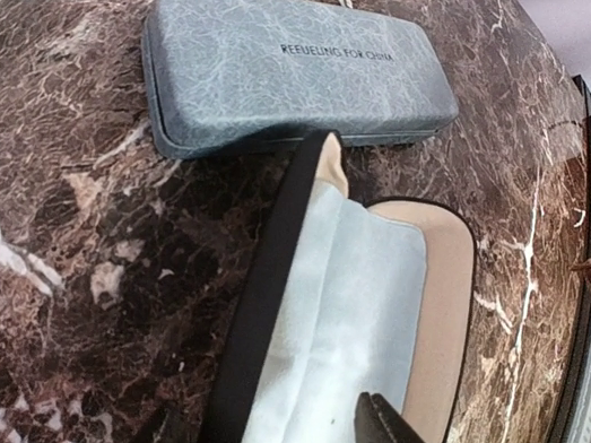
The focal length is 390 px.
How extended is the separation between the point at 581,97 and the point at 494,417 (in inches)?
21.29

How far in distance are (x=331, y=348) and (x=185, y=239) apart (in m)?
0.073

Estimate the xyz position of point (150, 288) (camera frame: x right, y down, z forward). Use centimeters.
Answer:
(-5.3, 2.5, 13.4)

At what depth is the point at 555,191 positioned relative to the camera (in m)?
0.328

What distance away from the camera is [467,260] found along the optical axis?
194 millimetres

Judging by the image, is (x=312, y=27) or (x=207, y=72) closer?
(x=207, y=72)

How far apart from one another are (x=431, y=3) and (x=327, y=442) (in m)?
0.335

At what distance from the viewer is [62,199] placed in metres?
0.124

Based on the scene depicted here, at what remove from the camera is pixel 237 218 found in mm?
158

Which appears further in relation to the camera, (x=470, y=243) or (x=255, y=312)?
(x=470, y=243)

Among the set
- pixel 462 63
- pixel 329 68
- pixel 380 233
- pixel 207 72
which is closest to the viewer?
pixel 207 72

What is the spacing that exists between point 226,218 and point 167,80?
2.36 inches

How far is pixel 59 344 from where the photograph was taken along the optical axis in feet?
0.370

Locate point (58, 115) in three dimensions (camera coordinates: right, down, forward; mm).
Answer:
(-93, -41, 128)

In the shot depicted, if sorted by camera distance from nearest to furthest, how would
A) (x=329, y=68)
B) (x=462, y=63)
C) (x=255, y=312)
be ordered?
(x=255, y=312) → (x=329, y=68) → (x=462, y=63)

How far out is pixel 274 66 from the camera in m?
0.140

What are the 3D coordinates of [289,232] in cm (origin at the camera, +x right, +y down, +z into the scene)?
(-0.2, 0.3, 11.5)

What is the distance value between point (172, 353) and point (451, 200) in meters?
0.184

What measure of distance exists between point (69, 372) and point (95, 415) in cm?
1.8

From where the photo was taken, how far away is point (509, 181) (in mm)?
278

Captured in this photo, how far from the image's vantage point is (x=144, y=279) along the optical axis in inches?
5.26

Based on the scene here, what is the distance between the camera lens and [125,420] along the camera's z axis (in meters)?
0.118

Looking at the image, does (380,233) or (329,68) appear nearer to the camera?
(329,68)
